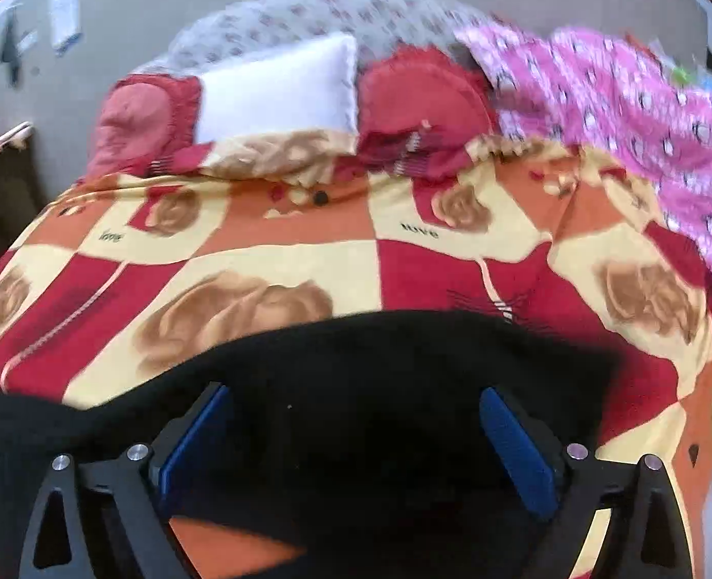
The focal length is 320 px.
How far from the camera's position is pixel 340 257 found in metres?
0.31

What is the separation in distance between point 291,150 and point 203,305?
0.34m

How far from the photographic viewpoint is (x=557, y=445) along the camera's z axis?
0.07 metres

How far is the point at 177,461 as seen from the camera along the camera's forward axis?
0.216 ft

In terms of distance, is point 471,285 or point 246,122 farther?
point 246,122

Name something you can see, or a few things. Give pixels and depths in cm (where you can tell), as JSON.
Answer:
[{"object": "pants", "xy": [400, 355]}, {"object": "pink penguin-print quilt", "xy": [630, 114]}, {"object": "white pillow", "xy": [277, 88], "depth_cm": 50.4}]

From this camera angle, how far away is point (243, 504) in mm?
122

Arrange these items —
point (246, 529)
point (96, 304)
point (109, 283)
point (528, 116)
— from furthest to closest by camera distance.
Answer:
point (528, 116) → point (109, 283) → point (96, 304) → point (246, 529)

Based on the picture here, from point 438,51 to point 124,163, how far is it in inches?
28.53

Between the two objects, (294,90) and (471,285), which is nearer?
(471,285)

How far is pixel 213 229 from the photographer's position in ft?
1.57

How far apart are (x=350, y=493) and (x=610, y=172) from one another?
767 mm

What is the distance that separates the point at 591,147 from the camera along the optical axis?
53.6 cm

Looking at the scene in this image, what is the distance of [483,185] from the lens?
0.52 metres

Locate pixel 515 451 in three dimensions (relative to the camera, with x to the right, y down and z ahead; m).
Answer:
(0.051, 0.051, 0.082)

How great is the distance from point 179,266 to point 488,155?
543 millimetres

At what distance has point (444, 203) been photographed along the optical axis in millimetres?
499

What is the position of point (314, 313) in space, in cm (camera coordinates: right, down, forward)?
(-3.2, 1.8, 24.2)
